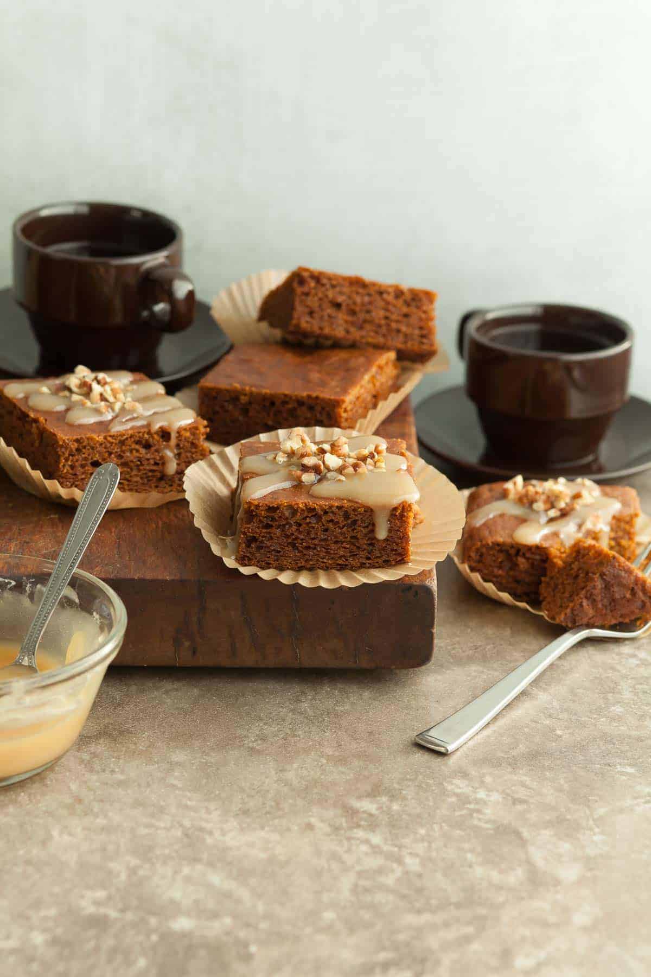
depth from camera for the parchment paper liner at column 426, row 537
A. 112.6 cm
B. 68.4 cm
B
The spot at pixel column 154, row 821 or the brown ceramic cup at column 100, row 283: which one is nearer the camera?
A. the spot at pixel column 154, row 821
B. the brown ceramic cup at column 100, row 283
A
please estimate depth for the spoon handle at column 72, row 552
A. 38.2 cm
B. 63.3 cm
B
Along the viewing direction, how far away is the spot at pixel column 114, row 822?
A. 59.6 cm
B. 192.9 cm
C. 107.2 cm
D. 33.1 cm
A
Check which of the spot at pixel column 353, row 364 and the spot at pixel column 85, row 826 is farther from the camera.
A. the spot at pixel column 85, row 826
B. the spot at pixel column 353, row 364
B
How distant is the parchment paper liner at column 426, row 537 from the spoon handle at column 72, row 552?
A. 29.1 cm
B. 56.9 cm
C. 14.8 cm
D. 7.6 cm
C
